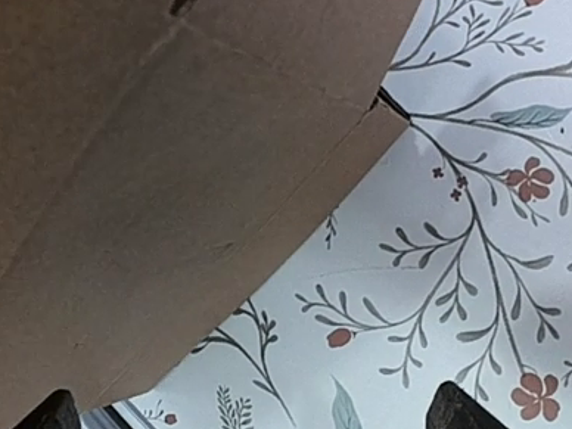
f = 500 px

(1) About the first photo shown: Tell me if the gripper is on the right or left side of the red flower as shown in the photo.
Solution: left
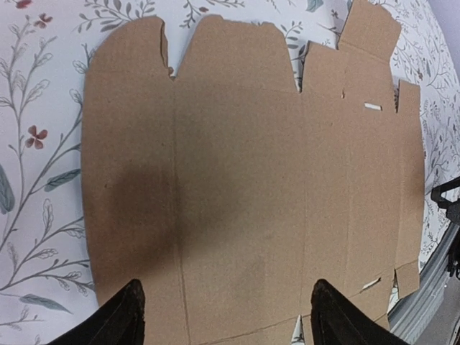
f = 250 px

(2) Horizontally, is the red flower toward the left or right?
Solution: left
